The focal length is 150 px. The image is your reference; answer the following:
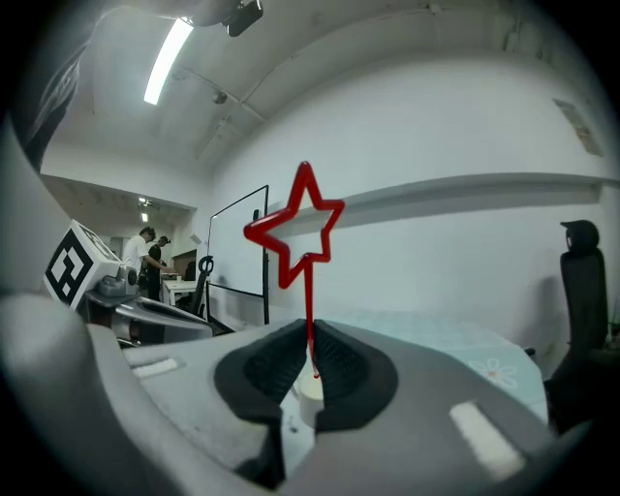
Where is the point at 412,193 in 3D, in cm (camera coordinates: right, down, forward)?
(68.4, -36.2, 84.2)

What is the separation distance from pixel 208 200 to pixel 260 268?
2.46m

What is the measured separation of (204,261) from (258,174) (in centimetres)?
112.6

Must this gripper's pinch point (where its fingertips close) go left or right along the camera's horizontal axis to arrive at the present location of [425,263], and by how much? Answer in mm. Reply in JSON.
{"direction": "right", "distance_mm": 722}

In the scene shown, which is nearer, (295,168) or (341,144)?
(341,144)

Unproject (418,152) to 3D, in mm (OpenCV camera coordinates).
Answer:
(676, -590, 699)

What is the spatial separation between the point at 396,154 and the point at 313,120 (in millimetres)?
964

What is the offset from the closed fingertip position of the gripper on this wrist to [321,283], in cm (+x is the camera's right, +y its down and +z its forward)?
(9.1, 24.5, 106.1)

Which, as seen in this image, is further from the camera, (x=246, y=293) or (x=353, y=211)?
(x=246, y=293)

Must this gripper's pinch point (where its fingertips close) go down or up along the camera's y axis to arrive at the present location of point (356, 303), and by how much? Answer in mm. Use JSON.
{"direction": "down", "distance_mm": 355}

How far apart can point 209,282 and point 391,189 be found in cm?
218.0

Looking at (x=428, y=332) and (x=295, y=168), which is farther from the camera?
(x=295, y=168)

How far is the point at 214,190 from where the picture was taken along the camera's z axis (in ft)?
7.93

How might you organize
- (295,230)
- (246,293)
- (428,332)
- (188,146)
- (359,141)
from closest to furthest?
(428,332), (359,141), (246,293), (295,230), (188,146)

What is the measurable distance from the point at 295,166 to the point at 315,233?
0.66 metres

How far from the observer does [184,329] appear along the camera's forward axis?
10.7 centimetres

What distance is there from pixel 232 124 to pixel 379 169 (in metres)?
2.41

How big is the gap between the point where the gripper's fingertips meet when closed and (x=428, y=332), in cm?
71.1

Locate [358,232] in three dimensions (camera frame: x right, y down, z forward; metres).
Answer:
(0.353, -0.101, 1.042)

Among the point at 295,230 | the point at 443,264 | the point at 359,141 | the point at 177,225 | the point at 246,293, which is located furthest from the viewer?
the point at 177,225

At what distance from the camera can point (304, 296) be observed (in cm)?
123.6

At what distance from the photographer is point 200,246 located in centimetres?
246.5

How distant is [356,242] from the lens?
104.7 centimetres

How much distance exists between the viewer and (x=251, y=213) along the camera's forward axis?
1.27 meters

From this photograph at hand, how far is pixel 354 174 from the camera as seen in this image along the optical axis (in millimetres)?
933

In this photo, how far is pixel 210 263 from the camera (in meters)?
1.36

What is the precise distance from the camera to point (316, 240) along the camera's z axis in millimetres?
1244
